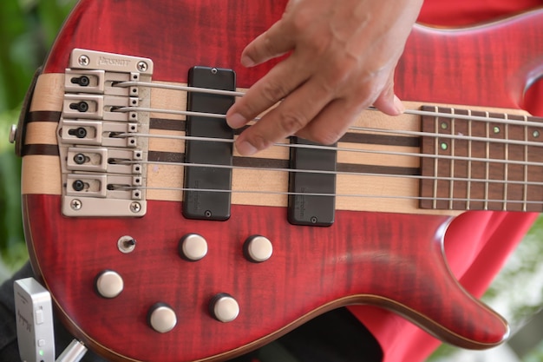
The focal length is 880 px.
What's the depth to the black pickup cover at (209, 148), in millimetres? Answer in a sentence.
Measured from the camera, the black pickup cover at (209, 148) is 568 mm away.
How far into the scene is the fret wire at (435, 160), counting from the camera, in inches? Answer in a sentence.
The estimated depth of the fret wire at (435, 160) from the camera is 24.4 in.
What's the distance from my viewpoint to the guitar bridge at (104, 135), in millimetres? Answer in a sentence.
The guitar bridge at (104, 135) lies at roughly 546 mm from the camera.
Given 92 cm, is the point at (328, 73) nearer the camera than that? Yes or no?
Yes.
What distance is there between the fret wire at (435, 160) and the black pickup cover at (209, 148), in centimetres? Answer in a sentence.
The vector from the fret wire at (435, 160) to the black pickup cover at (209, 148) has a length of 16.4 cm.
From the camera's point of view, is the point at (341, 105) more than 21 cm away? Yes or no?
Yes.
